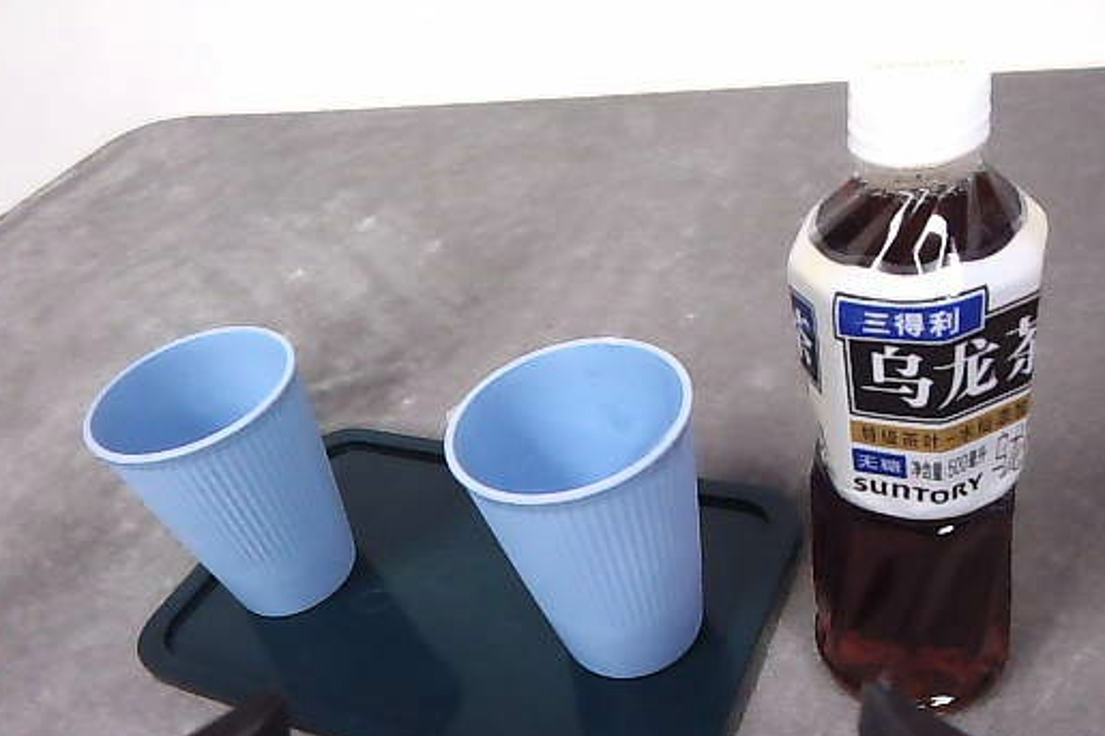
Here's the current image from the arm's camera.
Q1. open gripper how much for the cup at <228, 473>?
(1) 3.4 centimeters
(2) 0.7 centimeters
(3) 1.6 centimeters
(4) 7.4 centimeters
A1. 4

